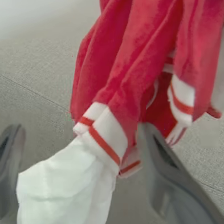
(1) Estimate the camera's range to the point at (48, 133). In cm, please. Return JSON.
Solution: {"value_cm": 42}
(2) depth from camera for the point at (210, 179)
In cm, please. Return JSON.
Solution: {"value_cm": 37}
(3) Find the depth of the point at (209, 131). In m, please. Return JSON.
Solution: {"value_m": 0.41}
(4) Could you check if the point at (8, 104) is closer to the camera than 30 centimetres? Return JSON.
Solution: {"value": false}
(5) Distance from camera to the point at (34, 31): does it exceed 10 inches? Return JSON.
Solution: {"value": true}
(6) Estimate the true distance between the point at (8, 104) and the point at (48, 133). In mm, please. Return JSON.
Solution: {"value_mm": 90}
